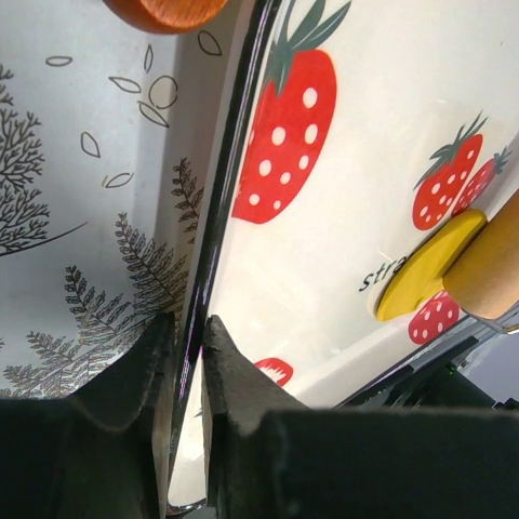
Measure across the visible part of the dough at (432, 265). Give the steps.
Actual size ≈ 8.4 cm
Edge pixels: (378, 320), (484, 214)
Size in pixels = √((484 − 378)² + (320 − 214)²) = 150 px
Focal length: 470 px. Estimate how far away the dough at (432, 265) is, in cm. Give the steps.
Distance = focal length × actual size / size in pixels = 470 × 8.4 / 150 = 26.3 cm
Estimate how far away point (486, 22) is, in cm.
15.4
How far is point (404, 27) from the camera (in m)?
0.130
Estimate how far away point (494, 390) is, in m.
0.771
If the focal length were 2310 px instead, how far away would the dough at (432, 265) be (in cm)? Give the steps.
Distance = focal length × actual size / size in pixels = 2310 × 8.4 / 150 = 129.4 cm
